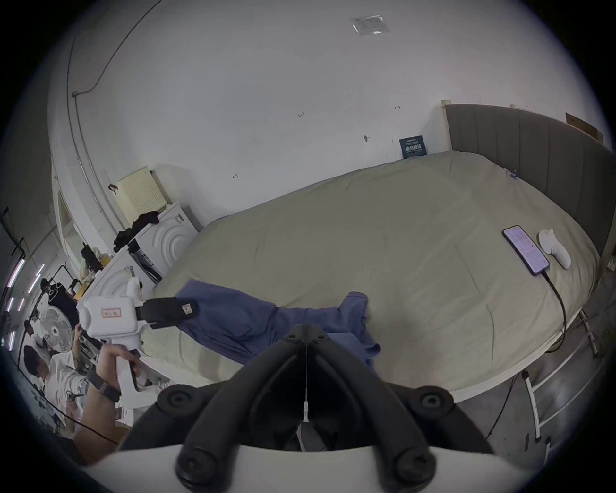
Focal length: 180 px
Estimate the distance between the camera and the surface at <340, 181>. No need to be exact. Answer: 101 centimetres
Estimate the distance between the camera and the surface at <164, 236>. No need to be exact. Answer: 112 centimetres
Estimate the distance between the camera and the surface at <441, 114>. No need to be exact. Answer: 78 centimetres
Estimate the distance between the camera and the surface at <187, 189>. No need to be exact. Answer: 137 centimetres
Estimate the distance between the camera and the surface at <225, 233>. No need to be exact. Answer: 104 centimetres
